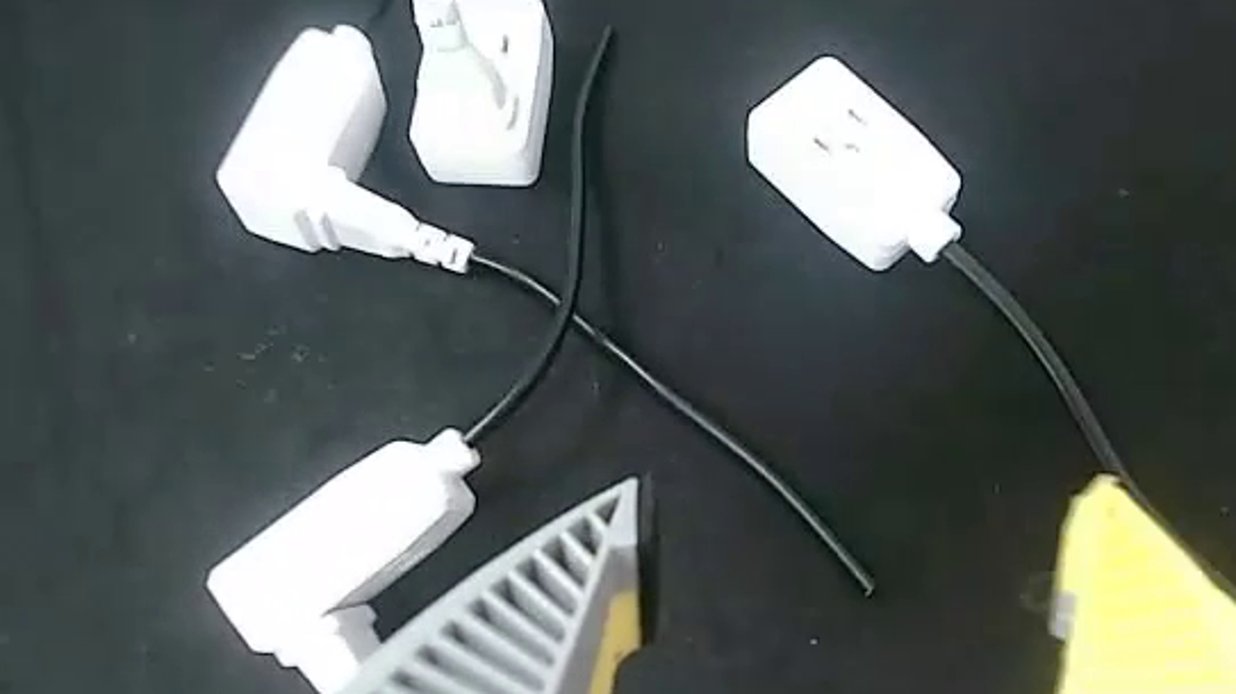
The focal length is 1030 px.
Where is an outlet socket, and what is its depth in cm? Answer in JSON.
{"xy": [852, 158], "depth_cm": 24.8}
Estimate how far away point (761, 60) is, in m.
0.282
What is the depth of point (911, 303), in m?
0.255
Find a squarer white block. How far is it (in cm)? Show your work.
Position in the image: (483, 80)
Opposite edges: (417, 85), (551, 85)
Size in the image = 551 - 417 = 134 px
Physical size ≈ 3.4 cm
Distance = focal length · physical size / size in the image = 1030 · 3.4 / 134 = 26.1 cm
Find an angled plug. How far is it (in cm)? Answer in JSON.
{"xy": [310, 137], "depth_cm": 24.8}
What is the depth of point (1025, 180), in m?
0.266
